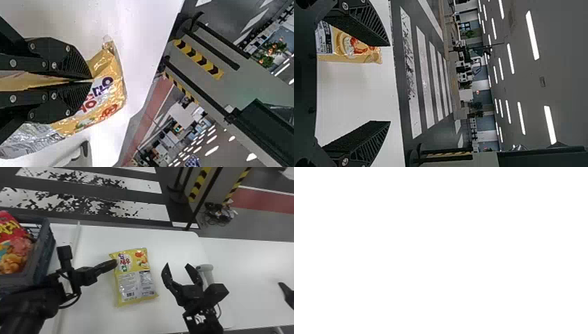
Query: Tell me the distance from the camera to point column 209, row 53. Measure in cm. No need to be exact. Don't use digits.
Result: Two hundred forty-five centimetres.
Query: Please compare point column 206, row 15 and point column 258, row 33 and say which is nearer to the camera.
Result: Point column 206, row 15.
Query: What's the depth of point column 221, row 63 in this frame? Measure in cm. No need to be exact. Don't use digits.
Result: Two hundred forty-one centimetres.
Query: How far into the scene is point column 276, row 135, counting from the camera? Measure in cm. No need to be exact. Don't use digits.
Result: One hundred thirty-six centimetres.
Query: Need depth of point column 283, row 82 from the camera. Measure in cm. No need to be exact. Don't use digits.
Result: Two hundred forty-four centimetres.
Query: What's the camera's distance to point column 213, row 87? Measure in cm. No need to be exact. Don't use digits.
Result: Two hundred thirty-six centimetres.
Query: So how far is point column 258, row 33 from point column 209, row 53? Measure in cm. No need to be exact. Don't use digits.
Result: Eight hundred five centimetres.
